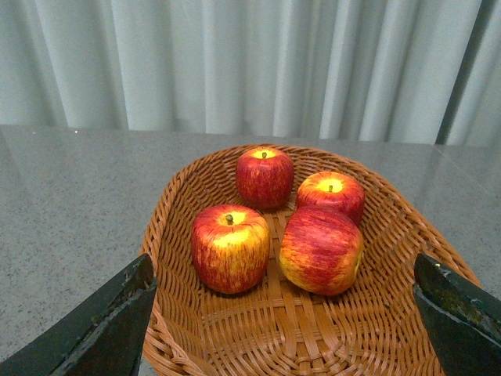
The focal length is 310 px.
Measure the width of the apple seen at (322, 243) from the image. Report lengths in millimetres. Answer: 62 millimetres
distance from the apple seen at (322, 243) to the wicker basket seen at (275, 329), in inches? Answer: 3.0 inches
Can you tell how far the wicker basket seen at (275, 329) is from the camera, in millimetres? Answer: 239 millimetres
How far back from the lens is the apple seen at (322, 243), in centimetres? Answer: 23.7 centimetres
